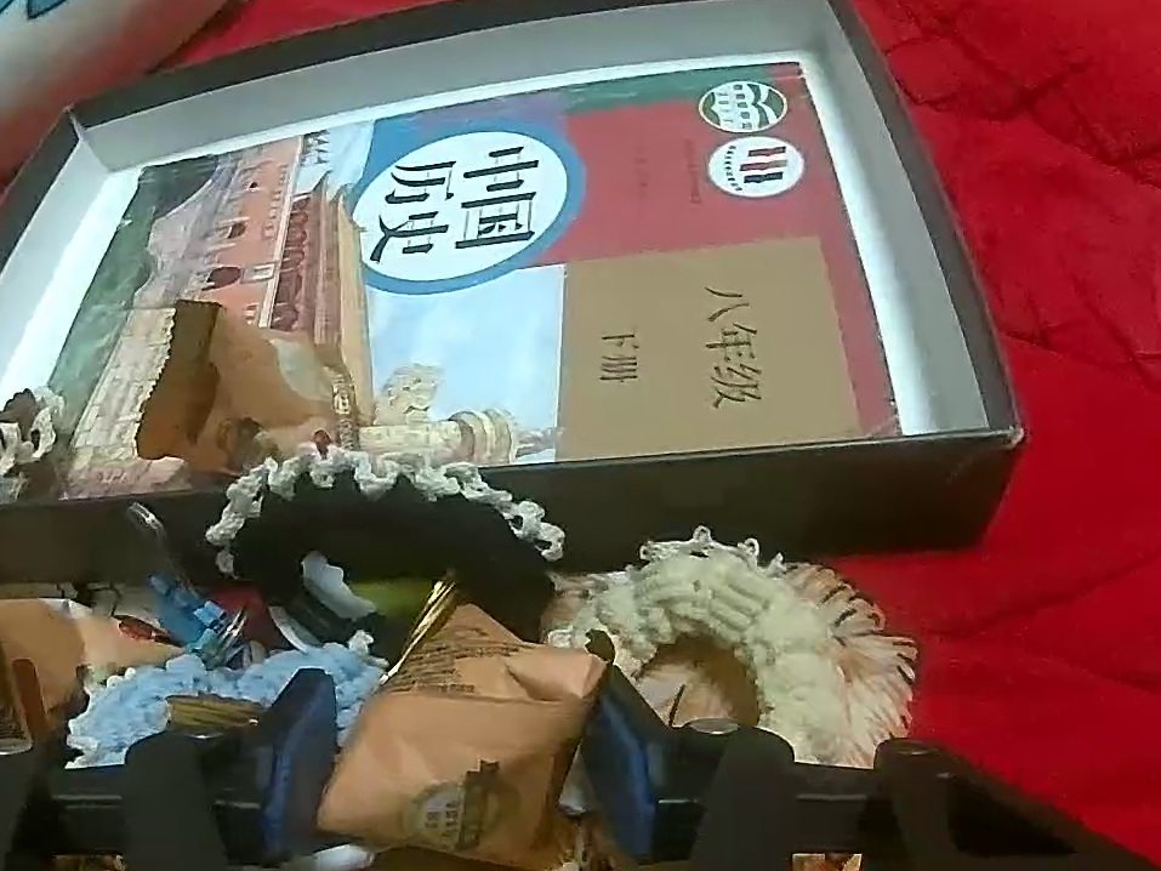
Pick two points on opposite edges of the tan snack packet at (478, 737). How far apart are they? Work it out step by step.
True size ≈ 3.1 cm
Endpoints: (363, 711), (571, 759)
Size in the image = √((571 − 363)² + (759 − 711)²) = 213 px
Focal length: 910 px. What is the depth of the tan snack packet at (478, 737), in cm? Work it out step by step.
Distance = focal length × true size ÷ size in the image = 910 × 3.1 ÷ 213 = 13.2 cm
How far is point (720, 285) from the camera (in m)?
0.23
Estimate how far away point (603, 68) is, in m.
0.31
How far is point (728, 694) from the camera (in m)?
0.17
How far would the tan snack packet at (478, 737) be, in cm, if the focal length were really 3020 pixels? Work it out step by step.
Distance = focal length × true size ÷ size in the image = 3020 × 3.1 ÷ 213 = 44.0 cm
